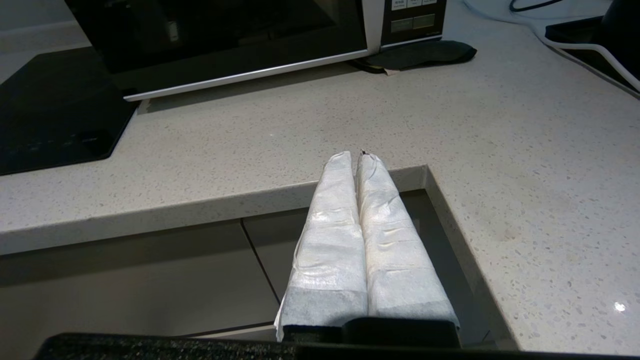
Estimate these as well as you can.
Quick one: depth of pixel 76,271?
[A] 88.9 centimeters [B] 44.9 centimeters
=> [B] 44.9 centimeters
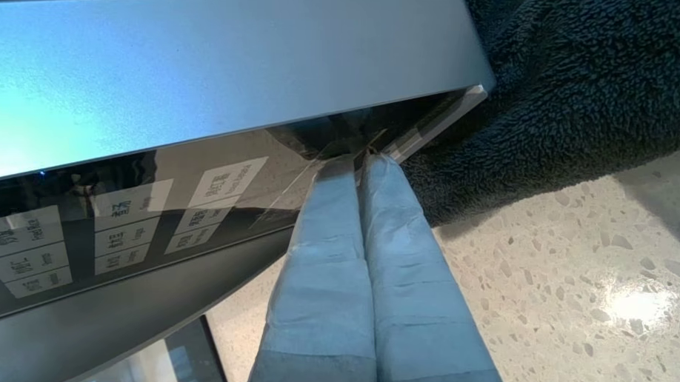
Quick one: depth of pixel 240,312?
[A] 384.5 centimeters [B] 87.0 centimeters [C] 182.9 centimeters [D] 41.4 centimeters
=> [D] 41.4 centimeters
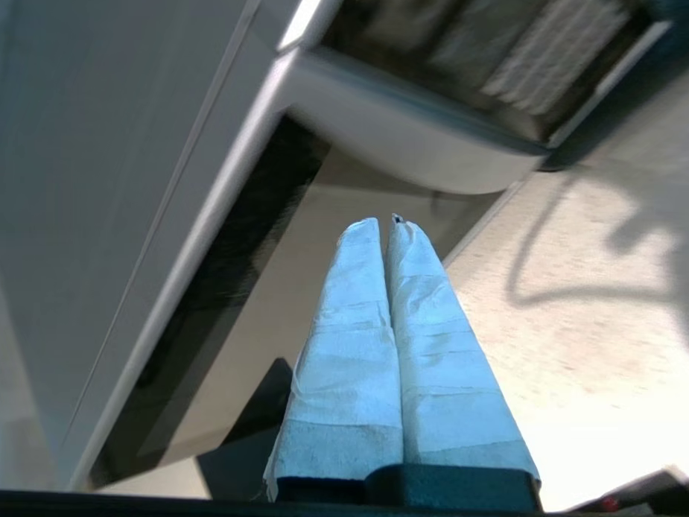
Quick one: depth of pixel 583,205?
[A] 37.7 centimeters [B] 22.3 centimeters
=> [A] 37.7 centimeters
